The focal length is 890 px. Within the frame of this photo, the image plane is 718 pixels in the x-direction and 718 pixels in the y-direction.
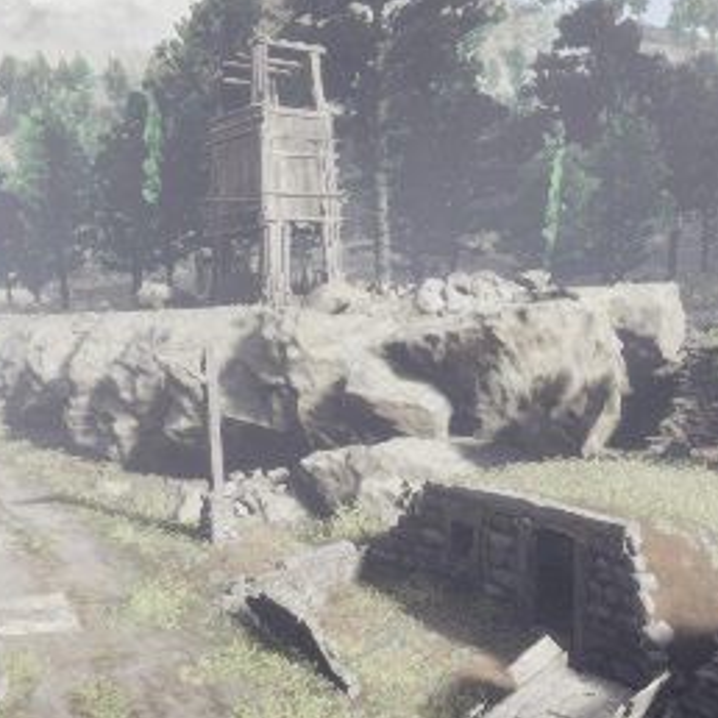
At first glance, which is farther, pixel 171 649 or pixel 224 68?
pixel 224 68

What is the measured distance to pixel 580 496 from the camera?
17074 mm

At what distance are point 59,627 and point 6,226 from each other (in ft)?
187

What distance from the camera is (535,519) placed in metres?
16.6

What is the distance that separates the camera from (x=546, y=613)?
1754 centimetres

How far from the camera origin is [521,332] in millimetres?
23464

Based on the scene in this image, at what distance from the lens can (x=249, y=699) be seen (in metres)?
14.0

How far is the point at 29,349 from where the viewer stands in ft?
114

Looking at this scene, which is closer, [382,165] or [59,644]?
[59,644]

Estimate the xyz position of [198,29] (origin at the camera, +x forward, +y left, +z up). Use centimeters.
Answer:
(4160, 759, 1505)

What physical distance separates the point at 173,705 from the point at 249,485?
10.5 meters

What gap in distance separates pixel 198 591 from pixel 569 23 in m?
34.3

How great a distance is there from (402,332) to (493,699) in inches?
483

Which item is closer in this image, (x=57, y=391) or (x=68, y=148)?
(x=57, y=391)

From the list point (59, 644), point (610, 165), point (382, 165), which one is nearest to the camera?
point (59, 644)

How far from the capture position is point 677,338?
30.9m

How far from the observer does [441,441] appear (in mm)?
24087

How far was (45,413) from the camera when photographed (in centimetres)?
3310

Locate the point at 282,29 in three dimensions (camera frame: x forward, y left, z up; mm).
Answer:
(37542, 3377, 13372)

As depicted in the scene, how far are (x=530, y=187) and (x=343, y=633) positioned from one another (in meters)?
26.2

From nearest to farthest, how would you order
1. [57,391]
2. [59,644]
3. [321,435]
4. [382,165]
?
[59,644] < [321,435] < [57,391] < [382,165]

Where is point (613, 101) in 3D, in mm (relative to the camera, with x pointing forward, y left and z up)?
(39713, -10132, 10437)

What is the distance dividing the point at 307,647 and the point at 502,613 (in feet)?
13.3
